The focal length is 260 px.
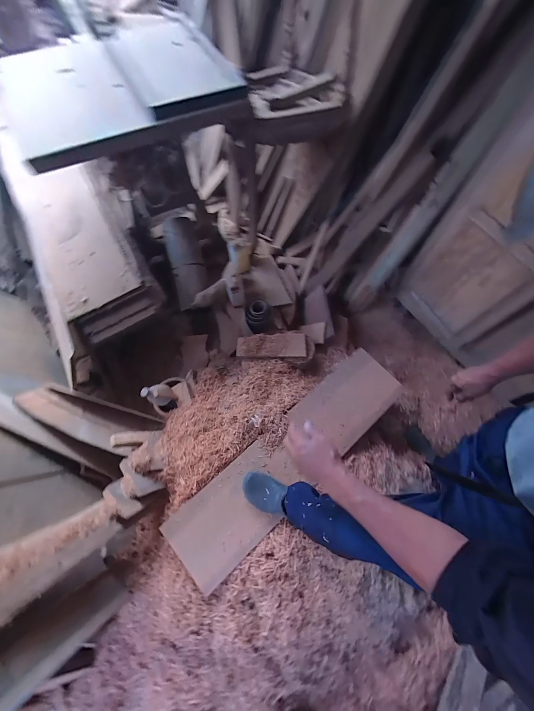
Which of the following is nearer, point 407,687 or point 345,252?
point 407,687

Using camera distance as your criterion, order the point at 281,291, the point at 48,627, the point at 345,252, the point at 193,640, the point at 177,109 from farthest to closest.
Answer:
the point at 281,291 → the point at 345,252 → the point at 177,109 → the point at 193,640 → the point at 48,627

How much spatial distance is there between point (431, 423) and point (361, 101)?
4.745ft

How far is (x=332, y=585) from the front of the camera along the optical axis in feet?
2.760

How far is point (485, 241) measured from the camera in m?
0.998

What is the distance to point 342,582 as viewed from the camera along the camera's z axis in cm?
83.5

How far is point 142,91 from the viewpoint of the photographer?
3.599 feet

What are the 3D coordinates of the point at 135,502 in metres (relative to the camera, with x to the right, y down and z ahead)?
(-0.448, 0.504, 0.887)

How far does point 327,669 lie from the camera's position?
0.908 metres

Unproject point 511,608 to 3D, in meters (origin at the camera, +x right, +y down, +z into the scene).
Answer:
(0.255, 0.264, 0.271)

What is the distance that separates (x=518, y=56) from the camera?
77.8cm

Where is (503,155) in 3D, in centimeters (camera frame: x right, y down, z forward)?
(72.9, -61.8, 79.9)

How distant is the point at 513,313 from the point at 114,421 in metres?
1.757

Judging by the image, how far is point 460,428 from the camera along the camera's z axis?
4.142 ft

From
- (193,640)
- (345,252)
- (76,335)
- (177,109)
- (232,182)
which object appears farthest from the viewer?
(232,182)

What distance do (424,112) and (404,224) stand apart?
0.385 meters

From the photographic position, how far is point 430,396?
1290mm

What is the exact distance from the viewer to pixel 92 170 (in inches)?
56.18

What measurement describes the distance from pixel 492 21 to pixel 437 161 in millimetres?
351

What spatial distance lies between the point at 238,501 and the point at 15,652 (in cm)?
59.1

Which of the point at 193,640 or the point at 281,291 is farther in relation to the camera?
the point at 281,291

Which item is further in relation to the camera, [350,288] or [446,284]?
[350,288]

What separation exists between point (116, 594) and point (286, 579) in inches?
22.16
